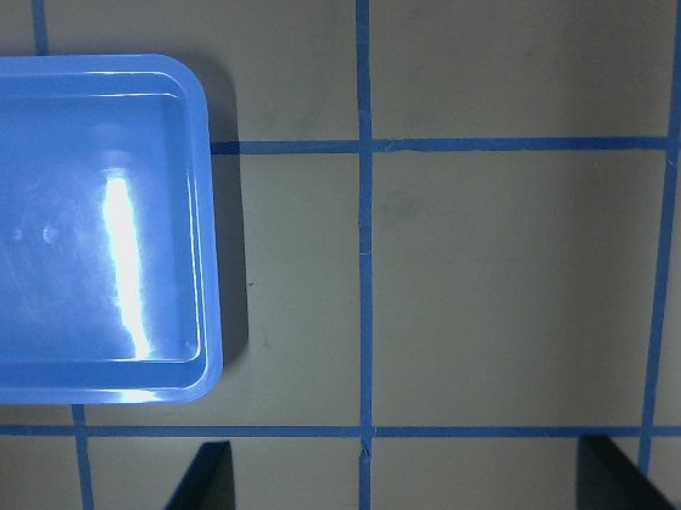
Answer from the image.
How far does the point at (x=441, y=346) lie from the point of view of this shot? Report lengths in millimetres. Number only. 469
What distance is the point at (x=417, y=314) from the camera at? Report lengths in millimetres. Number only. 465
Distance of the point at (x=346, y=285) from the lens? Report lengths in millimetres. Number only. 463
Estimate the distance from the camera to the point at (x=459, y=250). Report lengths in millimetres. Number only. 452
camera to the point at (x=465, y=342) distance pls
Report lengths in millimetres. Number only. 468
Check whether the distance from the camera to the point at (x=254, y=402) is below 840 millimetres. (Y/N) Y
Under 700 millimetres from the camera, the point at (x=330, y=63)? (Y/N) Y
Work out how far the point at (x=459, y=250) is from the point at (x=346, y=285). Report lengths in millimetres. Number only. 96
